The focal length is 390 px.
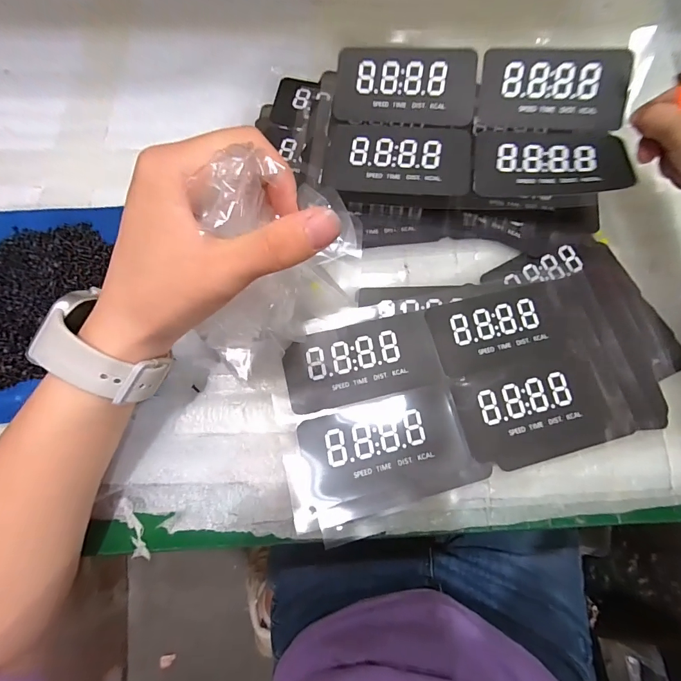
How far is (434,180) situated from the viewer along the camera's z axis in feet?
0.991

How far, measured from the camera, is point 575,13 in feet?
1.440

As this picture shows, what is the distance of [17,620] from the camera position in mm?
207

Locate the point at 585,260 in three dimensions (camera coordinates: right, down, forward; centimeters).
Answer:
(20.7, -6.7, 32.2)

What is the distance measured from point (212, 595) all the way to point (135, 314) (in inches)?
39.97

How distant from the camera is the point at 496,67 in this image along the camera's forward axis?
30.3 centimetres

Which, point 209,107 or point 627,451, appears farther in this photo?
point 209,107

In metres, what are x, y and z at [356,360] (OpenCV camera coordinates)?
(0.012, 0.016, 0.292)

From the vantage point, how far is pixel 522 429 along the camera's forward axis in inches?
10.87

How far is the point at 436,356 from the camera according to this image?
292mm

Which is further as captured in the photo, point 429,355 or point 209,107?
point 209,107

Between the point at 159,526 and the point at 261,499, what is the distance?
69mm

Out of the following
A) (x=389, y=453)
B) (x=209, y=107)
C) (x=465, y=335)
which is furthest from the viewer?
(x=209, y=107)

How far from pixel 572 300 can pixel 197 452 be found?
310mm

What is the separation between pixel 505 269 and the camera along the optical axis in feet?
1.048

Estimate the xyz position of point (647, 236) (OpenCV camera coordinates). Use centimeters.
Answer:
(26.5, -9.0, 32.8)

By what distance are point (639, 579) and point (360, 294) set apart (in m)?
0.915

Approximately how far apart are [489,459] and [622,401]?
0.113 m

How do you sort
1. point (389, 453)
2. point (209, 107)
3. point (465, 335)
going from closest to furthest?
1. point (389, 453)
2. point (465, 335)
3. point (209, 107)

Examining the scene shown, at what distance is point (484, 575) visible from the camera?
43.6 cm

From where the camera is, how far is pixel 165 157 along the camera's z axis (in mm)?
169

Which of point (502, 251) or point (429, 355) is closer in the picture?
point (429, 355)

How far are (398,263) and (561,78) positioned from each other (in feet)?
0.613
